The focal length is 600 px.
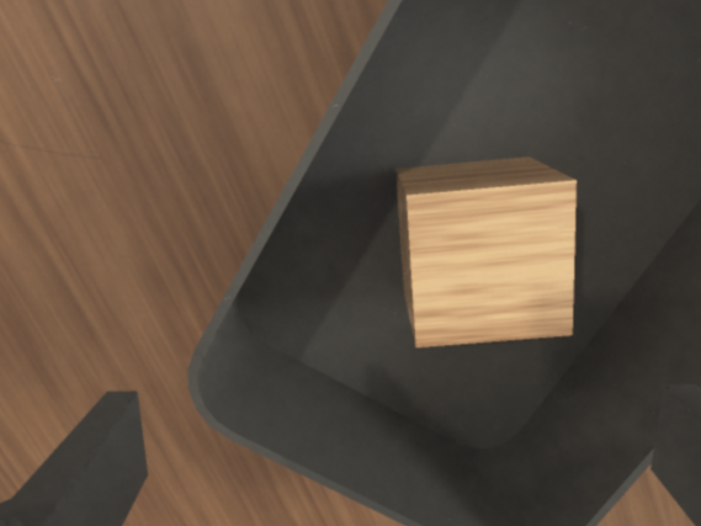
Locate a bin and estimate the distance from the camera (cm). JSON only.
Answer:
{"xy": [658, 246], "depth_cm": 25.6}

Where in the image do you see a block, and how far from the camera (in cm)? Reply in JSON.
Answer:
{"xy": [487, 250], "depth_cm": 20.0}

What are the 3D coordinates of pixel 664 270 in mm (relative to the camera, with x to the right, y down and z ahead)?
(129, 3, 247)

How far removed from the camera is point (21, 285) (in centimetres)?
26.6

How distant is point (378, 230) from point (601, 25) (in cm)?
11.6

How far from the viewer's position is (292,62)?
23.7 centimetres

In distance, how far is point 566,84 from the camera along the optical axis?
0.775 ft

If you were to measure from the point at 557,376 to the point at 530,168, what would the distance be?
0.106 metres

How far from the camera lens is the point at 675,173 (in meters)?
0.246

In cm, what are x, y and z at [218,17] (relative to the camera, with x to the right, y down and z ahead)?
(-5.1, -9.4, 23.2)

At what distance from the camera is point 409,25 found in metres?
0.230

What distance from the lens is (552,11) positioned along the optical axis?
8.98 inches

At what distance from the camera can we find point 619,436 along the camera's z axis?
0.222 m

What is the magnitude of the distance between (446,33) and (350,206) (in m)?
0.077

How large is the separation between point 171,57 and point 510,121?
0.136m

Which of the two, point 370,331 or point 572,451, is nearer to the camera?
point 572,451

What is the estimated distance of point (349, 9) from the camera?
0.758ft
